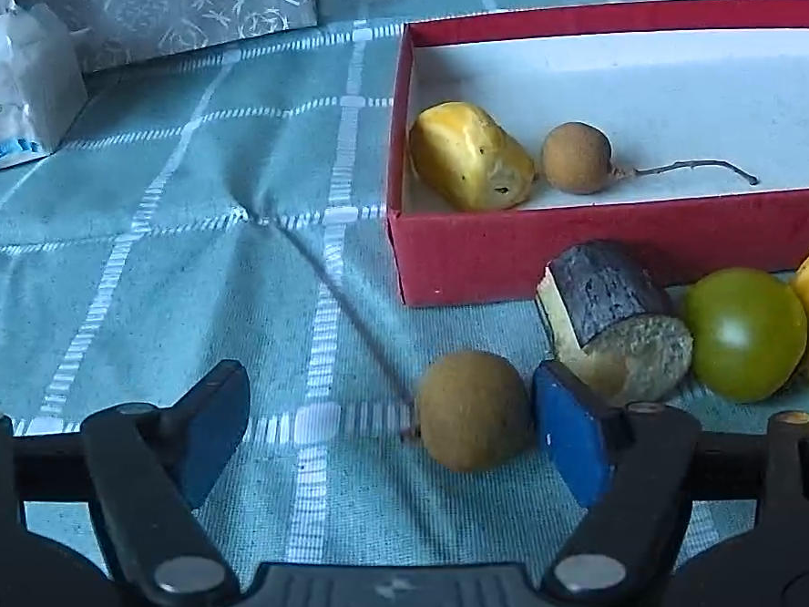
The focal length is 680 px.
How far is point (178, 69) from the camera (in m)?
0.44
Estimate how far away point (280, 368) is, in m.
0.19
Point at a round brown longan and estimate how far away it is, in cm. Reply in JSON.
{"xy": [475, 411], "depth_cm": 14.6}
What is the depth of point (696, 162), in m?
0.26
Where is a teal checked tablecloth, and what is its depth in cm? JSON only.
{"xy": [218, 241], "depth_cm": 25.4}
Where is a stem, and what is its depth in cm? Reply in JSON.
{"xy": [680, 164], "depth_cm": 25.3}
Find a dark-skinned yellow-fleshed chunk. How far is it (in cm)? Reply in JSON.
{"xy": [614, 320], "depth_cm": 14.9}
